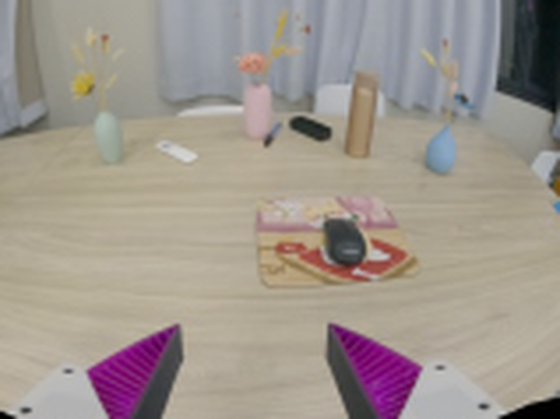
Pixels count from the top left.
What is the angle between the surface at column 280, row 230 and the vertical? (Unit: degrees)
90
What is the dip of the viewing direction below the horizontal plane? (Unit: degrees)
37
